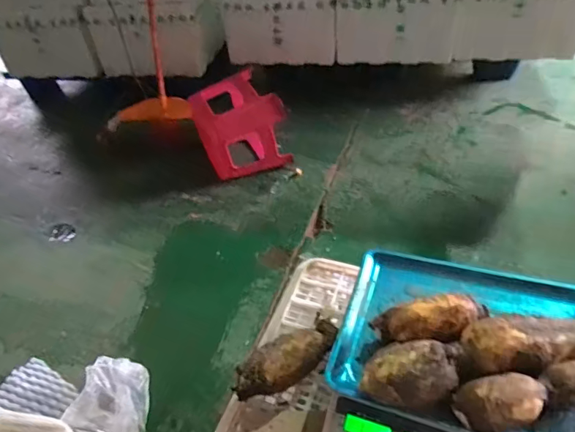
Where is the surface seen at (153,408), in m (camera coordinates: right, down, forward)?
(-0.293, 0.421, 0.990)

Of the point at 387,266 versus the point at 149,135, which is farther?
the point at 149,135

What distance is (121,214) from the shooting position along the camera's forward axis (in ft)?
5.599

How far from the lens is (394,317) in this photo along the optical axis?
56.4 cm

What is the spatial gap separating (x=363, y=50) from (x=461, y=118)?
1.604ft

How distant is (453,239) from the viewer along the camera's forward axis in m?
1.330

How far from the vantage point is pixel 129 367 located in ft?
3.382

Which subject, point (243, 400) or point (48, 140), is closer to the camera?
point (243, 400)

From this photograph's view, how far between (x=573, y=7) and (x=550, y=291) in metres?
1.521

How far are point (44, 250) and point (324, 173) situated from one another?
97.3 cm

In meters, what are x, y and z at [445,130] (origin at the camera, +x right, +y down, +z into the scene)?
(0.617, -0.334, 1.775)

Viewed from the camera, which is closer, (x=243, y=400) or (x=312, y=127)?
(x=243, y=400)

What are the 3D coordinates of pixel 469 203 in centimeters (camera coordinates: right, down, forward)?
(58.1, -3.9, 144.9)

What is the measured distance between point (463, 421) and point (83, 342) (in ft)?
3.137

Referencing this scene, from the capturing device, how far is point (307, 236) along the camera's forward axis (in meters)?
1.357

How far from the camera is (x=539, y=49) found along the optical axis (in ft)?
5.916

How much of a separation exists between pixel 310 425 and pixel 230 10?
173.4 cm

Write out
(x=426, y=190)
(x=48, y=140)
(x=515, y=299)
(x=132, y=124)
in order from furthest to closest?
(x=48, y=140)
(x=132, y=124)
(x=426, y=190)
(x=515, y=299)

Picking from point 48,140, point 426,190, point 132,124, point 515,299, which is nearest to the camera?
point 515,299

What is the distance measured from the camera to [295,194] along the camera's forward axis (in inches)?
59.77

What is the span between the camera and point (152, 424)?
3.163 feet

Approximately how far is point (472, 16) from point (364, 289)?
1.539m

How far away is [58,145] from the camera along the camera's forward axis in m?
1.962
